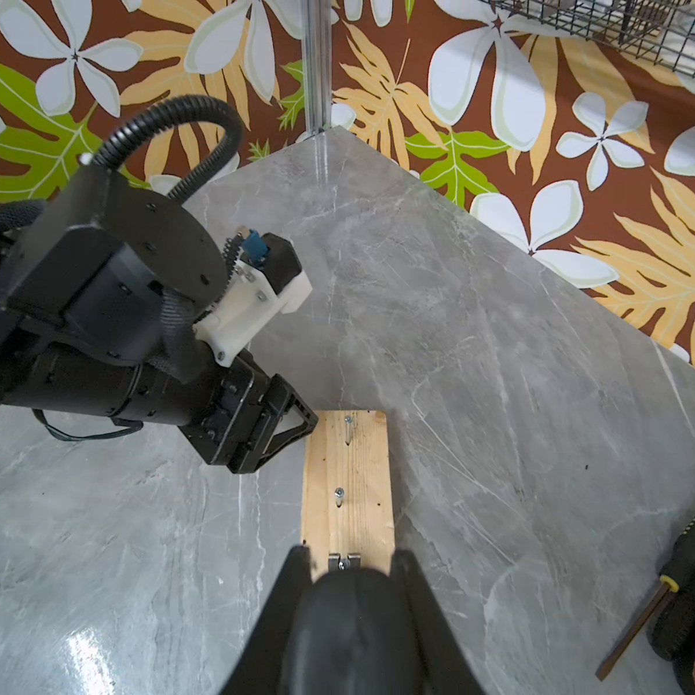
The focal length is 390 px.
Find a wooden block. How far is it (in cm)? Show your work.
Location: (354, 527)
Endpoints: (303, 494), (390, 491)
Size in the image = √((390 - 303)² + (494 - 491)²) = 87 px
Physical size ≈ 7.6 cm
Distance from the camera = focal length · physical size / size in the image = 390 · 7.6 / 87 = 34.1 cm
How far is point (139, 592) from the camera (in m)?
0.331
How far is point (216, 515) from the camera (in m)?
0.365
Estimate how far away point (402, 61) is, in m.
0.585
